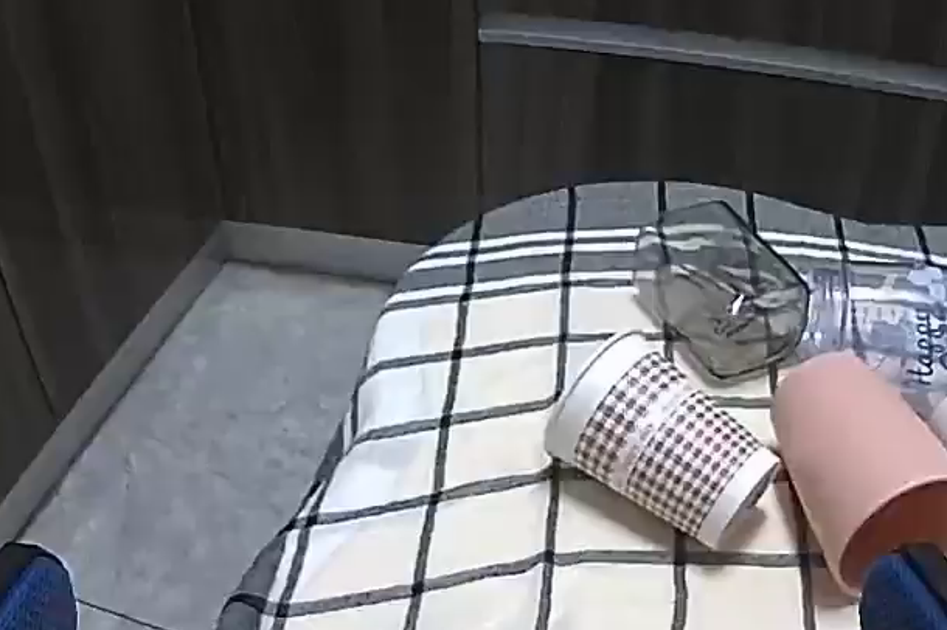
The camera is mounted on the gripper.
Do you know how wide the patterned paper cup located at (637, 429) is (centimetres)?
5.8 cm.
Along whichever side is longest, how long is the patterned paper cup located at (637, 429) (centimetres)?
9.5 cm.
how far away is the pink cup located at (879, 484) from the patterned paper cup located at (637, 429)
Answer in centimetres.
10.8 cm.
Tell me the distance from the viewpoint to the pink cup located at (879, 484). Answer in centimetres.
36.1 cm.
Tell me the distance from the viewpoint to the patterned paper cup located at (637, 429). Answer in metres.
0.408 m.
